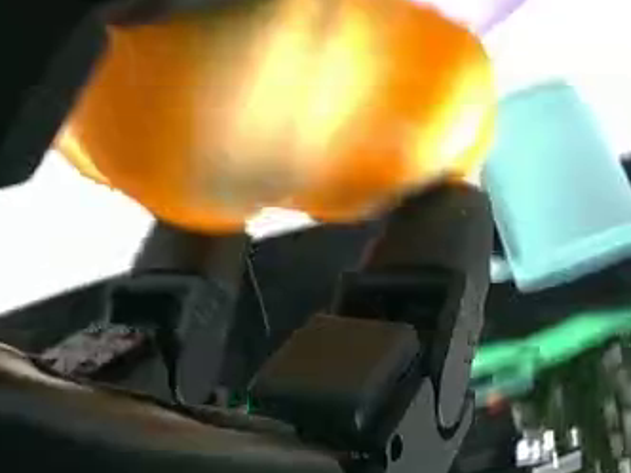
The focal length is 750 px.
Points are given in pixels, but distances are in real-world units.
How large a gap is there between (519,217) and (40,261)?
0.840 feet

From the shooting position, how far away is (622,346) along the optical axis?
145.20 inches

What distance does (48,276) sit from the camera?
43.6 centimetres

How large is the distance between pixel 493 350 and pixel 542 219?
0.528 m

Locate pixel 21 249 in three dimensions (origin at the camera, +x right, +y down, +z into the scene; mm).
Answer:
(-149, 7, 387)

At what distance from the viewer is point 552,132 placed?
38.1 centimetres

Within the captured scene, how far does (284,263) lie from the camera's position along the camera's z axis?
837 mm

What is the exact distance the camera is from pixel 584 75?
15.80 inches

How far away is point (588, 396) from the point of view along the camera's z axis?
12.447 feet

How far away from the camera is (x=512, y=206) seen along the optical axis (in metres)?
0.382

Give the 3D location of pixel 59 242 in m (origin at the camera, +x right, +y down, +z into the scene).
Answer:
(-0.133, 0.003, 0.395)

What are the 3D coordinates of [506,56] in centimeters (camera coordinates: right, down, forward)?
(8.9, -8.5, 34.9)

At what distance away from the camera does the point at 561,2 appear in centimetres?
31.6

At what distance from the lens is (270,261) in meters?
0.834
